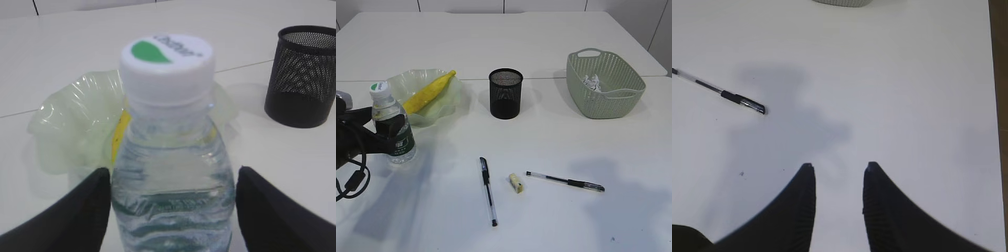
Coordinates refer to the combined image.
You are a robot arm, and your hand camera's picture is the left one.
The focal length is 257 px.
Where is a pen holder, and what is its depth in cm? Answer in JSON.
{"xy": [307, 78], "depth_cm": 29.4}
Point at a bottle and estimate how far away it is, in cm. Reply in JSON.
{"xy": [168, 78], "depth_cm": 7.5}
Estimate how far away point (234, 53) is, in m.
0.527
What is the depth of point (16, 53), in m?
0.569
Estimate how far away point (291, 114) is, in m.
0.325
